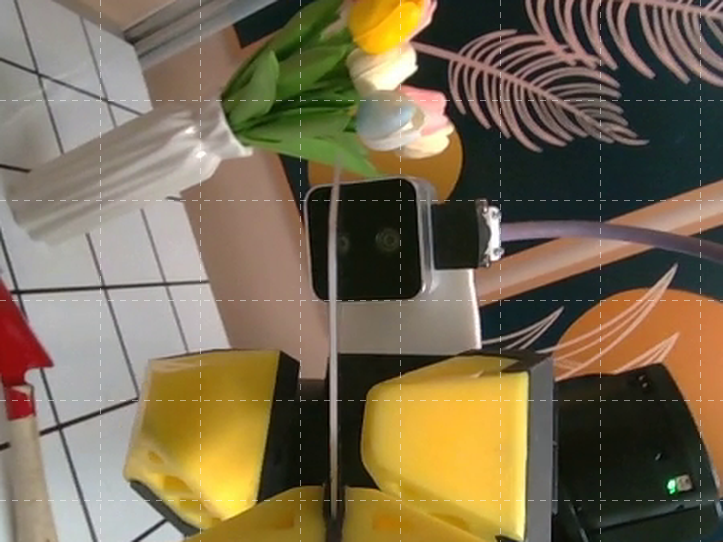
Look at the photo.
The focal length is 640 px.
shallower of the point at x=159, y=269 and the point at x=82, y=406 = The point at x=82, y=406.
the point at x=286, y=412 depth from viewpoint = 0.194m.
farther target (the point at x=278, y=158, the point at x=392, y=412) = The point at x=278, y=158.
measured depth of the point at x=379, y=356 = 0.212m.
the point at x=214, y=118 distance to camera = 0.423m.
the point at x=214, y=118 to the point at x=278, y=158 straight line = 0.352m.
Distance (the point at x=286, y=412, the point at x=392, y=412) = 0.077m.
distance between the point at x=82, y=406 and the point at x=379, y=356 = 0.334m.
